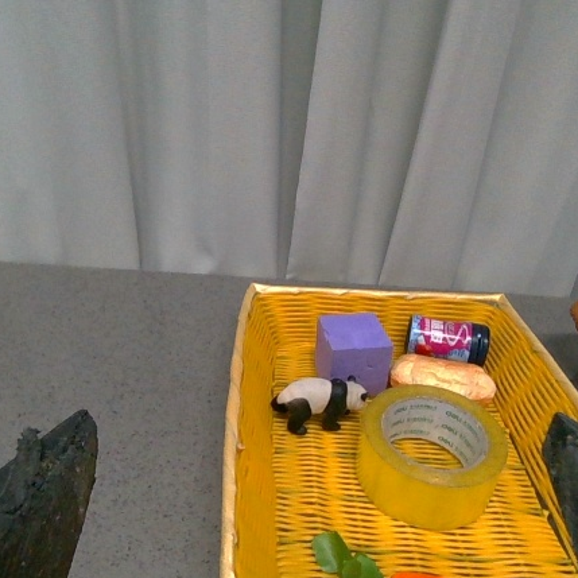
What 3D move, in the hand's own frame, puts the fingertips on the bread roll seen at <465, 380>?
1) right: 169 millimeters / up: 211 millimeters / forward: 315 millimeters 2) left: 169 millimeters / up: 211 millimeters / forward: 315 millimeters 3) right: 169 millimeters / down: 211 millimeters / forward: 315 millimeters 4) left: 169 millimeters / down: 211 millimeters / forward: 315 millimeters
3
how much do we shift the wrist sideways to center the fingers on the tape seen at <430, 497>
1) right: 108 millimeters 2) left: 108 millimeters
1
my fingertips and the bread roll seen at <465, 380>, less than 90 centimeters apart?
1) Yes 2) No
1
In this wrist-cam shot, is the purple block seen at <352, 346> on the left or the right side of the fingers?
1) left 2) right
2
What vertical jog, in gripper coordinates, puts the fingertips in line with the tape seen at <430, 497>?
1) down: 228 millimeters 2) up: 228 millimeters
1
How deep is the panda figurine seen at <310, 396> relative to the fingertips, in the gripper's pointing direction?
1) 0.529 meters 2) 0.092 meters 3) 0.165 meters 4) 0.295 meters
4
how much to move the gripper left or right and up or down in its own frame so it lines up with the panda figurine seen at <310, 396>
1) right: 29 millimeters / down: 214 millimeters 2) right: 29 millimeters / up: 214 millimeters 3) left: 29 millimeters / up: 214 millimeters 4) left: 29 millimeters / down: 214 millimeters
1
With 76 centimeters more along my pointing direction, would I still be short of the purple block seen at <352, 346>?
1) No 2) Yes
1
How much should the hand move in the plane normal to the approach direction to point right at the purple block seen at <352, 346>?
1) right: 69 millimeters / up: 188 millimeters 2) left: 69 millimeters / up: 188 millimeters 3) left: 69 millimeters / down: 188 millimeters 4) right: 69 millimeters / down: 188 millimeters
4
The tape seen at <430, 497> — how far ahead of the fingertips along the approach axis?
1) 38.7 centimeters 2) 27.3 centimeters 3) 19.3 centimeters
3
